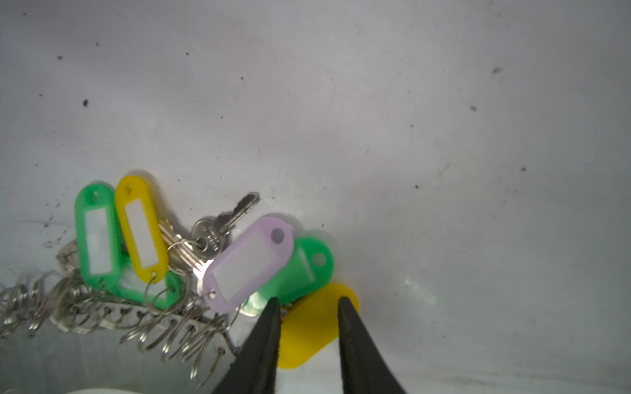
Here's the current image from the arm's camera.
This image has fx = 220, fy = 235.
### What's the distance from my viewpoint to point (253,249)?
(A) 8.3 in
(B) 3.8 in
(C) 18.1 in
B

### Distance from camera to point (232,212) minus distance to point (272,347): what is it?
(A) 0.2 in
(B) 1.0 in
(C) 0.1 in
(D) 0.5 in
B

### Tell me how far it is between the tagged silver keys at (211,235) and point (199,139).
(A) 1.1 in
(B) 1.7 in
B

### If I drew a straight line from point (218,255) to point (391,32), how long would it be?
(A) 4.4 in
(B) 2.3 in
A

